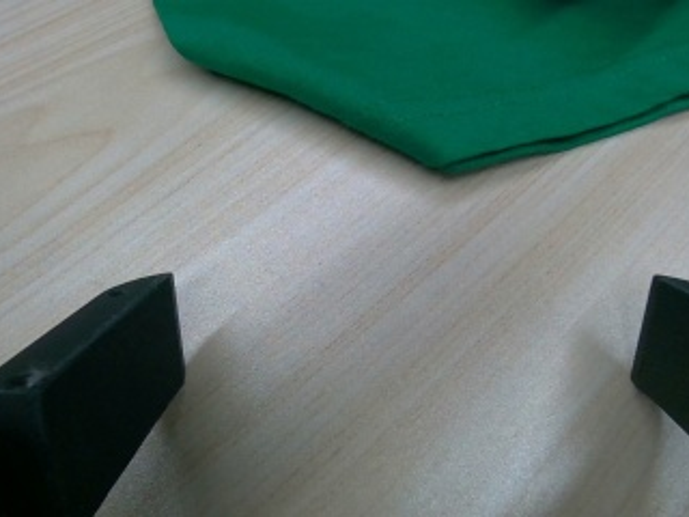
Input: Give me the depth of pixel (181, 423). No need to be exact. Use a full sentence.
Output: Pixel (181, 423) sits 0.09 meters from the camera.
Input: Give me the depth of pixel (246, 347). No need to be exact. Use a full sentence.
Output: Pixel (246, 347) sits 0.10 meters from the camera.
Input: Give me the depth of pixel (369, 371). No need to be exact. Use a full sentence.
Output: Pixel (369, 371) sits 0.10 meters from the camera.
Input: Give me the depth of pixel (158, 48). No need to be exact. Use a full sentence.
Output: Pixel (158, 48) sits 0.14 meters from the camera.
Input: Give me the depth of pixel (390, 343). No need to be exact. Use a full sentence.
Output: Pixel (390, 343) sits 0.10 meters from the camera.
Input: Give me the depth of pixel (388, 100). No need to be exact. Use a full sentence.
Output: Pixel (388, 100) sits 0.12 meters from the camera.
